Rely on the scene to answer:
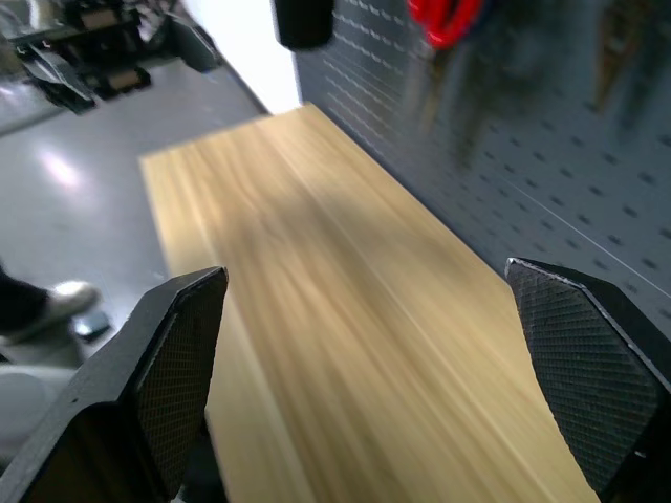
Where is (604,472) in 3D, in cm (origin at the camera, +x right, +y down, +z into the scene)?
(4.5, 3.7, 6.8)

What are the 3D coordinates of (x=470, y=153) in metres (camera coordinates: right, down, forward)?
(0.131, -0.091, 0.389)

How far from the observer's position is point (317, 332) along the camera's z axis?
0.38 meters

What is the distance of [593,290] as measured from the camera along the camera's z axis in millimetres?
74

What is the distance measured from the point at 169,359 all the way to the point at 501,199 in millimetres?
369

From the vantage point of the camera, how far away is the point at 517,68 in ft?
0.95

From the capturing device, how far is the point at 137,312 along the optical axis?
73 millimetres

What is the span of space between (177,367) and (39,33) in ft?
0.92

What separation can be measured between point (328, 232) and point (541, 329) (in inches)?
14.99

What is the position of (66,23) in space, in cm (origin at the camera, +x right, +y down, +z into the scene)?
(-16.2, -13.9, 25.1)

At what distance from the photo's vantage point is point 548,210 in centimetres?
33.3

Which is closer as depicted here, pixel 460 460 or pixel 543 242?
pixel 460 460

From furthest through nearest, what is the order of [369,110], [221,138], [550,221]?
1. [221,138]
2. [369,110]
3. [550,221]

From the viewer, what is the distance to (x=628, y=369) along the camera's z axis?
0.06m

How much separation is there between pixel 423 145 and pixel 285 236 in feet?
0.60

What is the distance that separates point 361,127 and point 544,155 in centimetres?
31.6

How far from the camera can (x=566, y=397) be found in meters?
0.08

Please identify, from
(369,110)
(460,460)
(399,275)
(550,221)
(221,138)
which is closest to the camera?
(460,460)

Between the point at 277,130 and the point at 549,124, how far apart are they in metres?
0.43

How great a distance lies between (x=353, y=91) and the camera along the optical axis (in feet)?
1.85

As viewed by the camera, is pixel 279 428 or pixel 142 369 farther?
pixel 279 428

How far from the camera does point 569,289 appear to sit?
0.255 ft

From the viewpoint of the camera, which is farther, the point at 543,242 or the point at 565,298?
the point at 543,242
